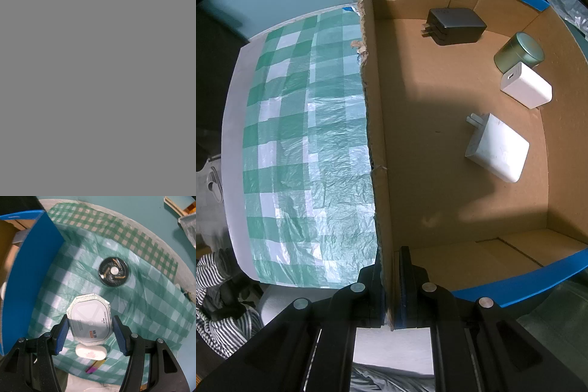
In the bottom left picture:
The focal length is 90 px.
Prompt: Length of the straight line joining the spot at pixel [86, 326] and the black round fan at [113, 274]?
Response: 10.5 cm

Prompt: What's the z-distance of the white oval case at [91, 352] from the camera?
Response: 17.7 cm

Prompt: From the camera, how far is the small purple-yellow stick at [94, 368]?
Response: 19.8 cm

